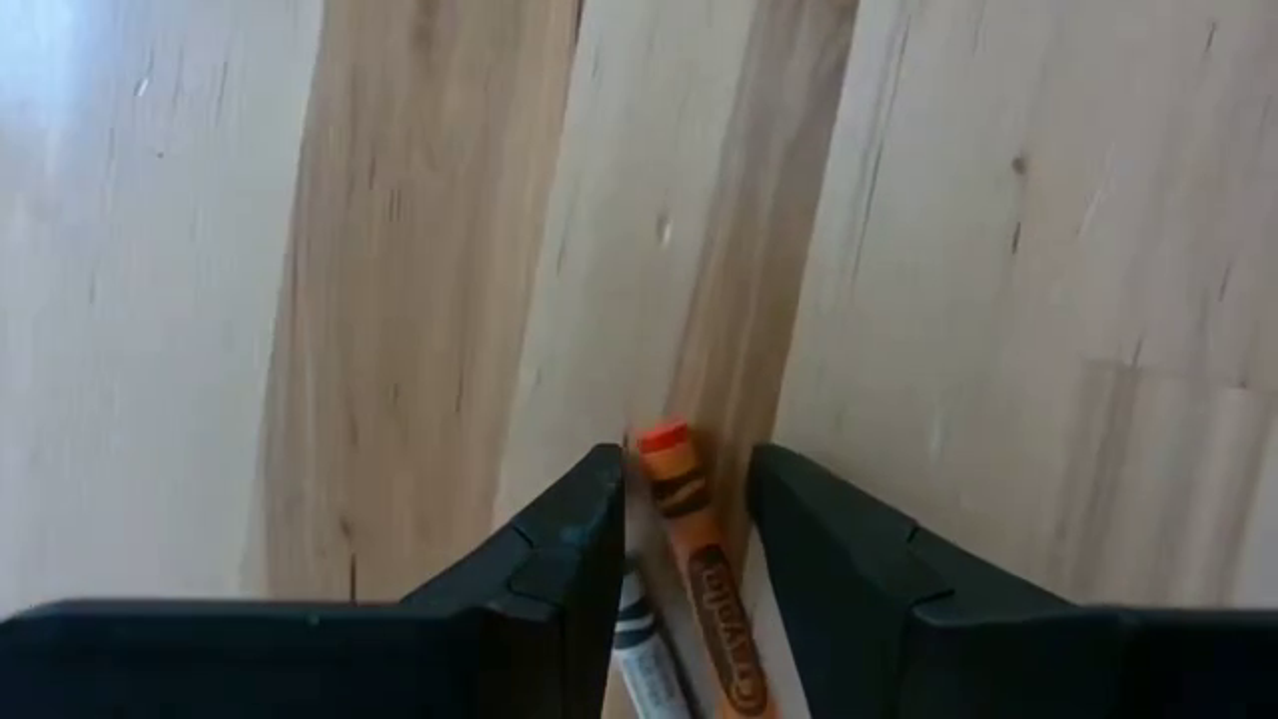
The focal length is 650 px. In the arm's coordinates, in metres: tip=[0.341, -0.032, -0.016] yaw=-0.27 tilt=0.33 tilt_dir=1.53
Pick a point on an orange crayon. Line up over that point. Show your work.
Orange crayon: at (681, 490)
Spot straight below the gripper: (702, 477)
Gap right in the image ≈ -0.003 m
Gap up in the image ≈ 0.000 m
Image right, in the arm's axes = (cos(yaw), sin(yaw)) = (cos(-0.27), sin(-0.27)) = (0.964, -0.267)
Image up, in the arm's axes = (-sin(yaw), cos(yaw)) = (0.267, 0.964)
Move = gap right × image right + gap up × image up = -0.003 × (0.964, -0.267) + 0.000 × (0.267, 0.964) = (-0.003, 0.001) m
New position = tip + move = (0.341, -0.032) + (-0.003, 0.001) = (0.338, -0.031) m
Length of the move = √((-0.003)² + 0.001²) = 0.003 m
Already lined up (within 0.02 m)? 0.003 < 0.02, so yes
